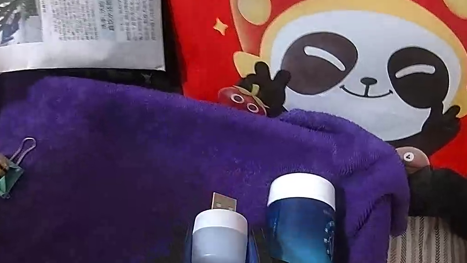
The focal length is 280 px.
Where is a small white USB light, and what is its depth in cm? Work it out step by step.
Pixel: (219, 241)
Edges: (192, 231), (248, 238)
Apparent size = √((248 − 192)² + (238 − 231)²) = 56 px
True size ≈ 2.3 cm
Depth = focal length × true size / apparent size = 280 × 2.3 / 56 = 11.5 cm
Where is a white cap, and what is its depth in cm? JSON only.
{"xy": [302, 187], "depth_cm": 13.1}
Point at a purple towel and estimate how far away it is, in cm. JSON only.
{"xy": [122, 165], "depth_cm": 17.9}
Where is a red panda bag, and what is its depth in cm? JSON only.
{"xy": [375, 13], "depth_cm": 10.0}
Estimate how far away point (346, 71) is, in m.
0.129
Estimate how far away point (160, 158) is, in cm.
18.0
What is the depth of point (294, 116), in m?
0.155
